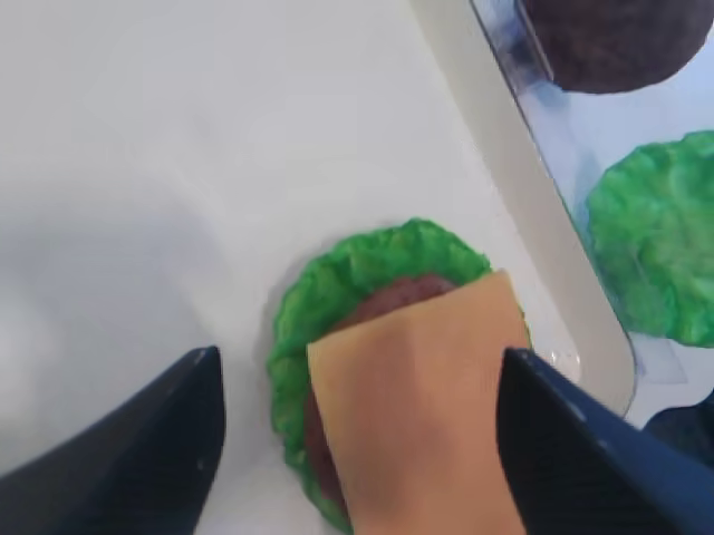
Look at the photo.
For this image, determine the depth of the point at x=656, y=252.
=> About 0.287 metres.
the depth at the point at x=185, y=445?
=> About 0.097 metres.
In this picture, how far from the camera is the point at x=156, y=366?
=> Estimated at 0.182 metres.
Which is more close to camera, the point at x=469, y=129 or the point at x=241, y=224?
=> Pretty sure it's the point at x=241, y=224.
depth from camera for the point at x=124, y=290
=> Its depth is about 0.181 metres.
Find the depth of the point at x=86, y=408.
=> Roughly 0.172 metres from the viewpoint.
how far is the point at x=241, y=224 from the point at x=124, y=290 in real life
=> Estimated: 0.046 metres.
